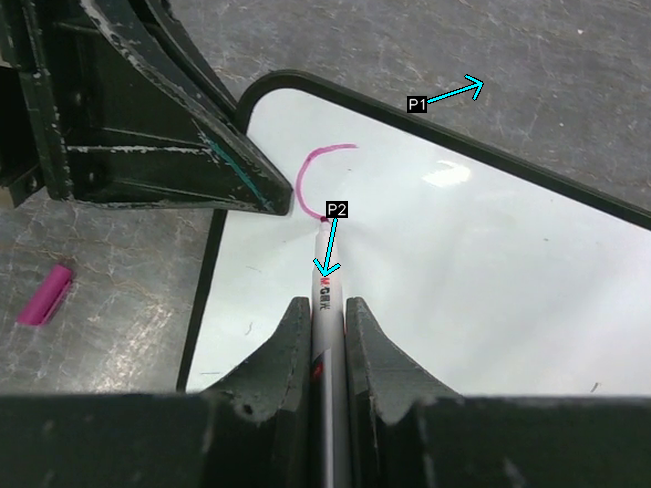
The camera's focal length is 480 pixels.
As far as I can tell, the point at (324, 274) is sixteen centimetres from the camera.
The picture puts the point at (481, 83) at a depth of thirty-nine centimetres.
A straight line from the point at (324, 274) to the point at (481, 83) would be thirty centimetres long.
